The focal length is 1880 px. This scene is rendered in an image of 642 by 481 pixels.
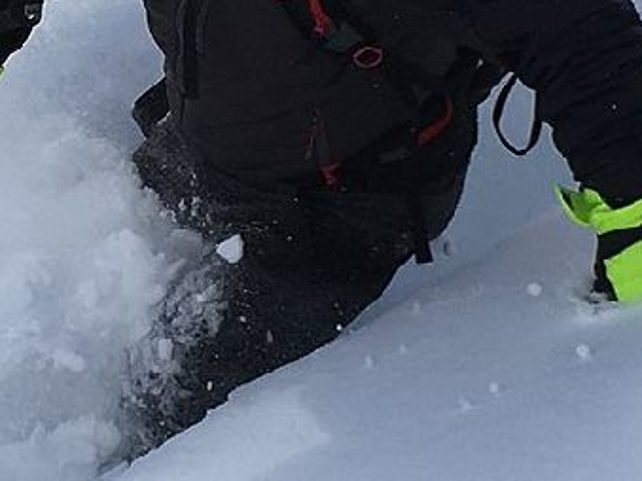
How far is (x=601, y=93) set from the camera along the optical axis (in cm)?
321

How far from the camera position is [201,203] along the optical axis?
3957 mm

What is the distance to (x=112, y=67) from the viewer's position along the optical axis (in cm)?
470

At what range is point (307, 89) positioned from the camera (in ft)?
11.9

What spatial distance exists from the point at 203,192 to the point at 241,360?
37 cm

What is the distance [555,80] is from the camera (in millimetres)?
3239

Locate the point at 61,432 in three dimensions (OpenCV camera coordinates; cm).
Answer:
(-51, 37, 362)

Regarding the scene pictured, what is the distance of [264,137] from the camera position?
12.2 feet

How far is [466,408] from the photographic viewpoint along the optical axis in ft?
10.8

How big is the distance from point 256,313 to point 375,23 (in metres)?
0.69

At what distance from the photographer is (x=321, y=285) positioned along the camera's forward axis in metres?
3.89

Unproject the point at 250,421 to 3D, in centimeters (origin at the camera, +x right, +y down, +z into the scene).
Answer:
(-14, 33, 351)

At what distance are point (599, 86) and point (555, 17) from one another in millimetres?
133

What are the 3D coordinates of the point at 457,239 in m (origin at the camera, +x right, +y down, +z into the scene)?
(0.31, 0.00, 4.61)

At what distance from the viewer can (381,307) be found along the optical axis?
160 inches
